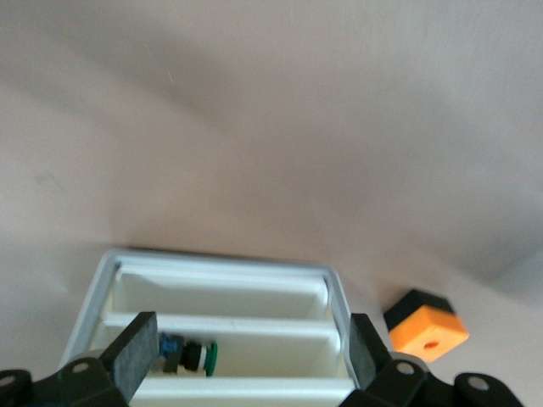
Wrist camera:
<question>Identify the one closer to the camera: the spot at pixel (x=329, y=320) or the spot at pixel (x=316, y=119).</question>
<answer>spot at pixel (x=316, y=119)</answer>
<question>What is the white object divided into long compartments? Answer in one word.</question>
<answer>Tray</answer>
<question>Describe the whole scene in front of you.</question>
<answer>A white tray with divided compartments sits on a pale, plain surface, and a small part with blue, black, white and green sections lies in one compartment. An orange and black block rests on the surface to the right of the tray. Two dark gripper fingers reach in from the lower left and lower right.</answer>
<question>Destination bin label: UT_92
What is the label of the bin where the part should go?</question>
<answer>The destination bin label is UT_92.</answer>
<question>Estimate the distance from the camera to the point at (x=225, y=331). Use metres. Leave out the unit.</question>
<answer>0.350</answer>
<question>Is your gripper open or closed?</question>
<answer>Your gripper is open.</answer>
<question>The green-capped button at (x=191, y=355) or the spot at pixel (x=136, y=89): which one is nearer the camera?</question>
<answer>spot at pixel (x=136, y=89)</answer>
